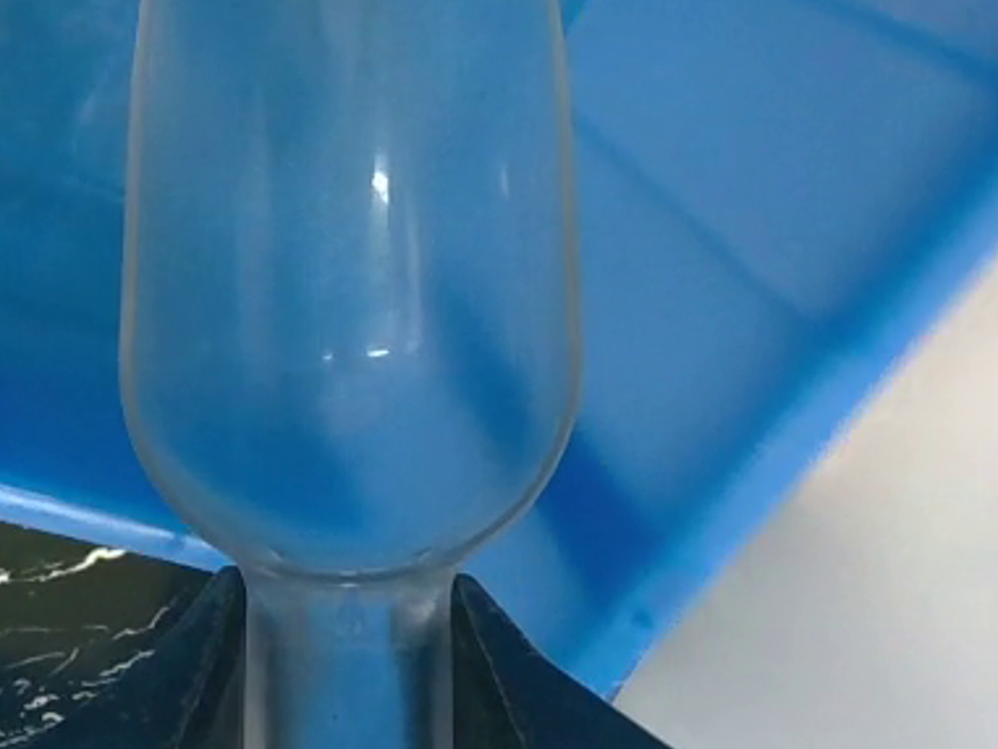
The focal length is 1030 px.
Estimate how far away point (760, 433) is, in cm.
14.8
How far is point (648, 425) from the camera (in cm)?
16.7
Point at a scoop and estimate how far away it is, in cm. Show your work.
Pixel: (352, 347)
Edges: (127, 419), (572, 419)
Apparent size = 572 - 127 = 445 px
Physical size ≈ 5.3 cm
Depth = focal length · physical size / apparent size = 1030 · 5.3 / 445 = 12.3 cm
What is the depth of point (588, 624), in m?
0.165
